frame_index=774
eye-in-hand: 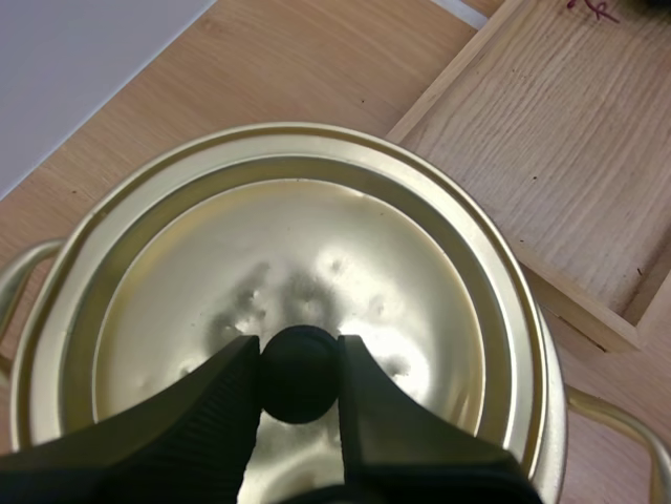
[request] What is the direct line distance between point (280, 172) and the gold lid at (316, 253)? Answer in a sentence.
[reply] The distance of point (280, 172) from the gold lid at (316, 253) is about 3.3 cm.
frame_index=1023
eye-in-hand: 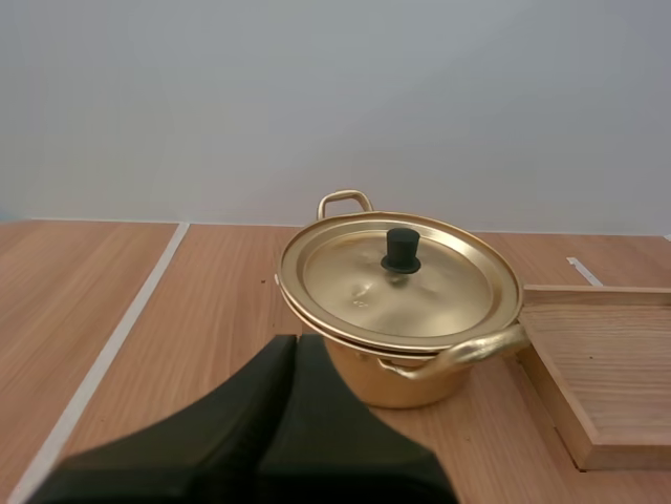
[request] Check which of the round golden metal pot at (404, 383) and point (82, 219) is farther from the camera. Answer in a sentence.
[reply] From the camera's viewpoint, the farther of the round golden metal pot at (404, 383) and point (82, 219) is point (82, 219).
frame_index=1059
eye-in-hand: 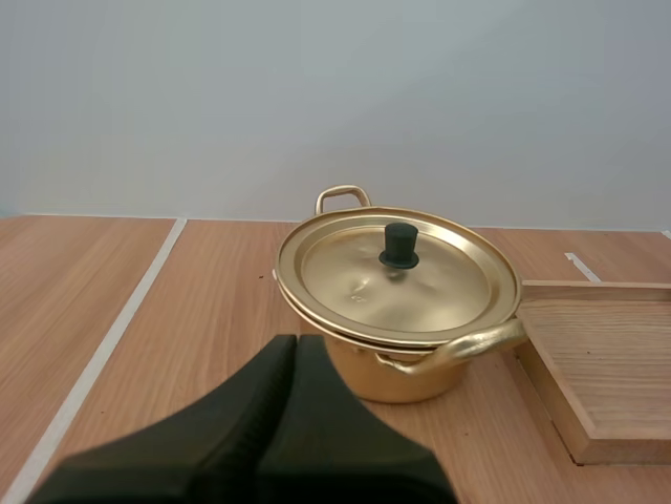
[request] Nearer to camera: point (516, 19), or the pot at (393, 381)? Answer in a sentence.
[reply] Point (516, 19) and the pot at (393, 381) differ in depth, and the closer of them is the pot at (393, 381).
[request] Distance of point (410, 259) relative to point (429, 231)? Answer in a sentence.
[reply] The actual distance between point (429, 231) and point (410, 259) is close to 7.0 cm.
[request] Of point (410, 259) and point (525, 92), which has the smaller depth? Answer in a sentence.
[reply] Between point (525, 92) and point (410, 259), the nearer to the camera turns out to be point (410, 259).
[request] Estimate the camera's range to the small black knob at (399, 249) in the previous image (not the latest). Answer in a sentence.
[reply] The camera sees the small black knob at (399, 249) in the previous image (not the latest) at a depth of 27.3 cm.
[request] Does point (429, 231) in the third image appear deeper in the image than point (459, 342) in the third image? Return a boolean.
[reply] true
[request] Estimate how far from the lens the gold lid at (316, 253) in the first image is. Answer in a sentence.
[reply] The z-distance from the camera to the gold lid at (316, 253) in the first image is 14.8 cm.
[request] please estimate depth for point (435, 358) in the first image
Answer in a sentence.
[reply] The range from the camera to point (435, 358) in the first image is 14.1 cm.
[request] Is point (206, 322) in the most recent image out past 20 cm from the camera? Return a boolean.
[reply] true
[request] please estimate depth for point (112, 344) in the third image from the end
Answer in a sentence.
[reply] The distance from the camera to point (112, 344) in the third image from the end is 13.8 cm.
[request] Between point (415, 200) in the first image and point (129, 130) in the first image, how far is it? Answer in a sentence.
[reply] The Euclidean distance from point (129, 130) in the first image to point (415, 200) in the first image measures 18.0 cm.
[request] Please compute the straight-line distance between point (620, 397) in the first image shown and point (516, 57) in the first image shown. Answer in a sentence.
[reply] In the real scene, point (620, 397) in the first image shown and point (516, 57) in the first image shown are separated by 19.9 cm, point to point.
